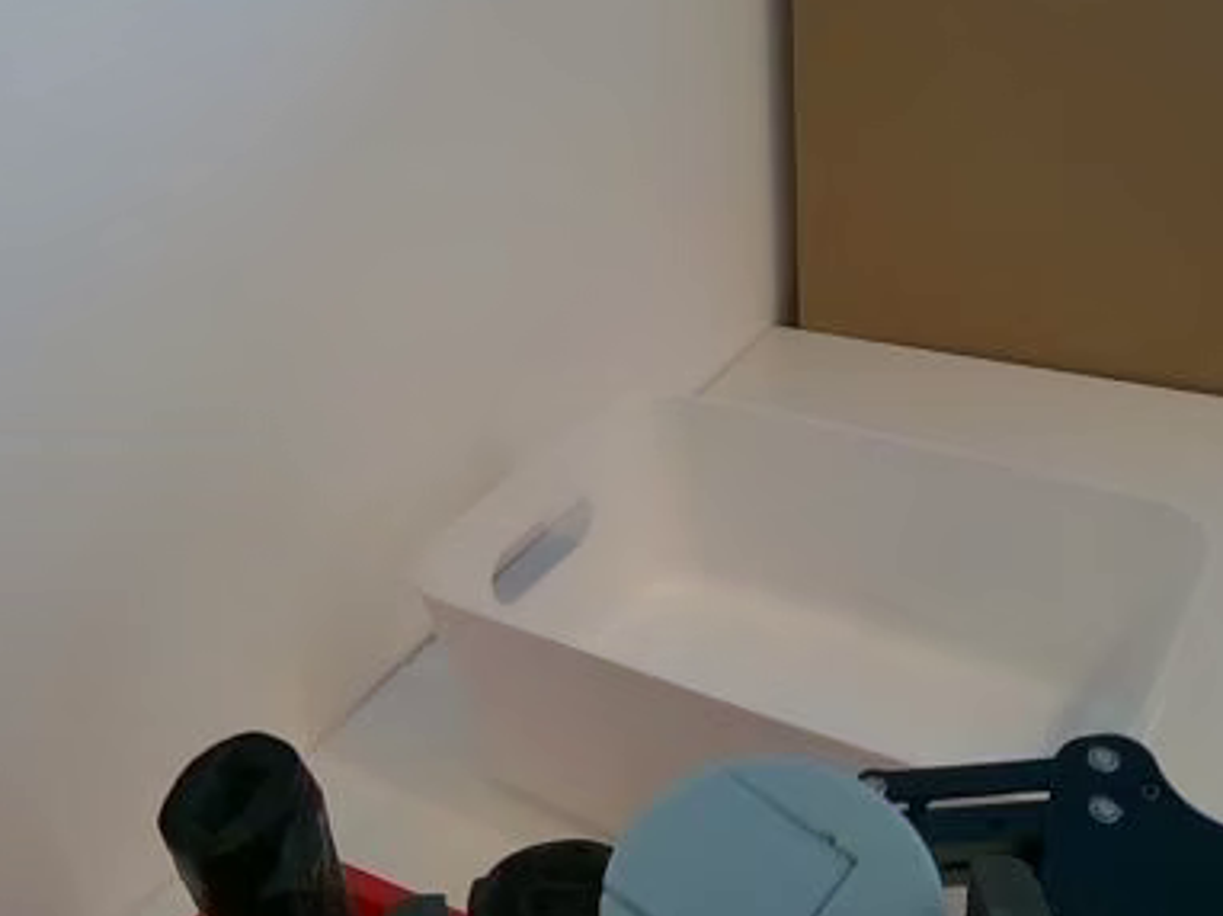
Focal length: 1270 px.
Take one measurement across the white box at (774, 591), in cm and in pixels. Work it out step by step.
Physical size ≈ 32.0 cm
Opposite edges: (448, 650), (1185, 517)
Apparent size = √((1185 - 448)² + (650 - 517)²) = 749 px
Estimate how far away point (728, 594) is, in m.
0.681
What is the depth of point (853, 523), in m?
0.623
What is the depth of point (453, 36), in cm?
61.1
